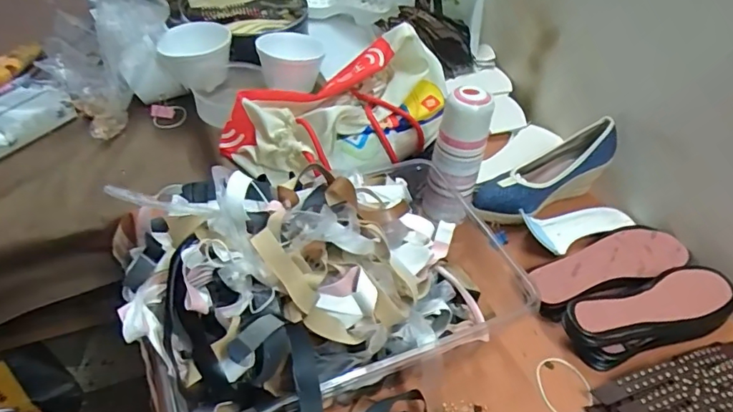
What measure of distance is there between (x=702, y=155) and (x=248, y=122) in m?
0.610

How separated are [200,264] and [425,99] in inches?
17.72

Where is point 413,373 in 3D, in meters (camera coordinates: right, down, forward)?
(0.052, 0.186, 0.574)

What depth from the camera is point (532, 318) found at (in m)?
0.631

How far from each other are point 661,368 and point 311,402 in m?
0.393

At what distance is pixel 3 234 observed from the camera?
74.8 cm

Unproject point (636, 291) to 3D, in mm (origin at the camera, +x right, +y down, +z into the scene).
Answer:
(328, 104, 627)

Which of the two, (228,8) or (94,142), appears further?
(228,8)

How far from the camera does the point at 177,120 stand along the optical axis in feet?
3.145

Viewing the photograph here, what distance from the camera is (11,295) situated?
31.45 inches

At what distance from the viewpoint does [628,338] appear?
0.589m

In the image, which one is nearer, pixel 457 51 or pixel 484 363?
pixel 484 363

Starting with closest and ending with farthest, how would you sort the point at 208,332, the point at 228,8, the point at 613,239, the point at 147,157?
the point at 208,332
the point at 613,239
the point at 147,157
the point at 228,8

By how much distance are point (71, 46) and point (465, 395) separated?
2.831ft

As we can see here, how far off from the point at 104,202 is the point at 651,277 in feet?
2.559

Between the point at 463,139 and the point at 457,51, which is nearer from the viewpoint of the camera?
the point at 463,139

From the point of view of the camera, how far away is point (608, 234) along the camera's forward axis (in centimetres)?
71.2

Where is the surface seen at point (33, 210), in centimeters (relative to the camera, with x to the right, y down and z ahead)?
(-51.4, 0.7, 79.6)

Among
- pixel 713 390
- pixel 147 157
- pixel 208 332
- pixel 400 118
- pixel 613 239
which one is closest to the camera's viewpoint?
pixel 208 332

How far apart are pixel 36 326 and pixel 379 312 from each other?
3.367 ft

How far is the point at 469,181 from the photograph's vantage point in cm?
68.5

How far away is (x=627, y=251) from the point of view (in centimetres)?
68.9

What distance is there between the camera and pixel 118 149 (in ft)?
3.069
